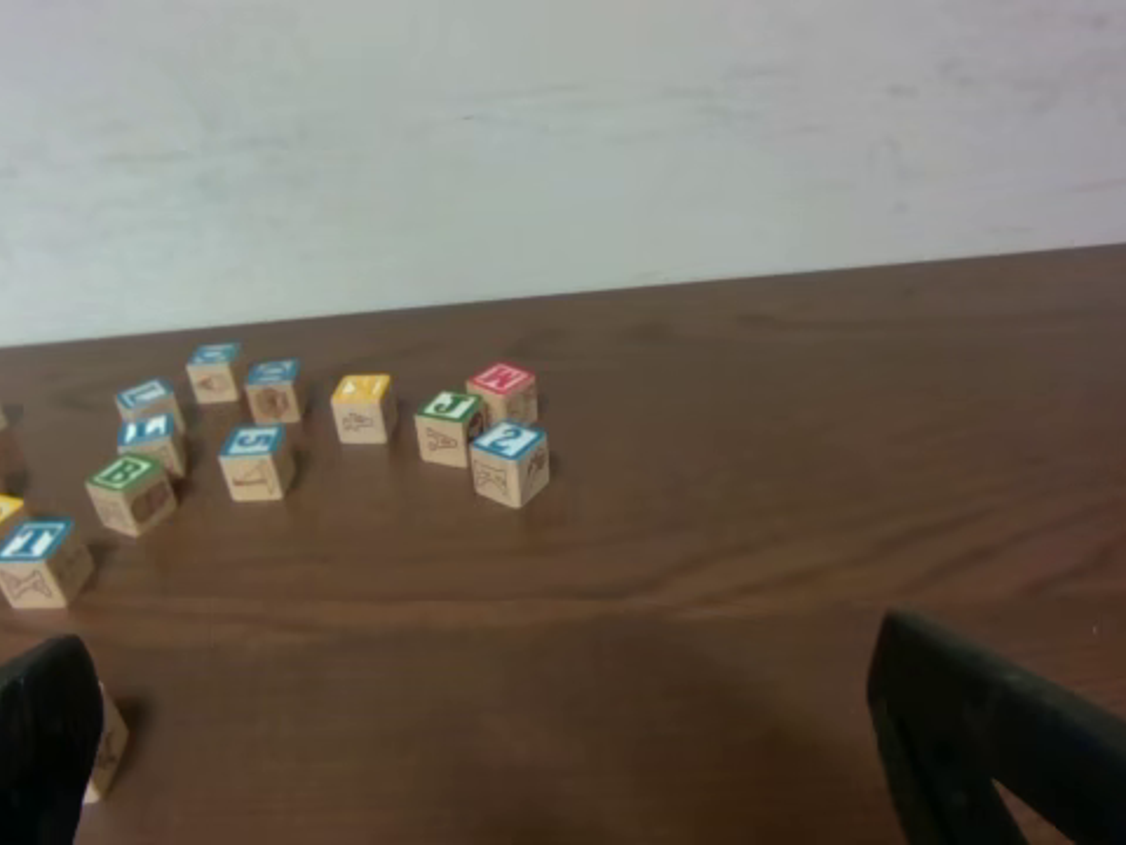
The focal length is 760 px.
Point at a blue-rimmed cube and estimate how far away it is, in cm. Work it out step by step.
Location: (43, 562)
Edge pixels: (21, 526), (61, 606)
Apparent span = sqrt((61 - 21)^2 + (606 - 526)^2) = 89 px
Actual span: about 4.3 cm
Distance from the camera = focal length * actual span / apparent span = 760 * 4.3 / 89 = 36.7 cm
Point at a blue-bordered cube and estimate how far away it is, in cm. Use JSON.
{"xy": [148, 435], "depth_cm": 43.4}
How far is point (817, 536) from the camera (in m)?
0.34
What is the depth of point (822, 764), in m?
0.25
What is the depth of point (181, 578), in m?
0.37
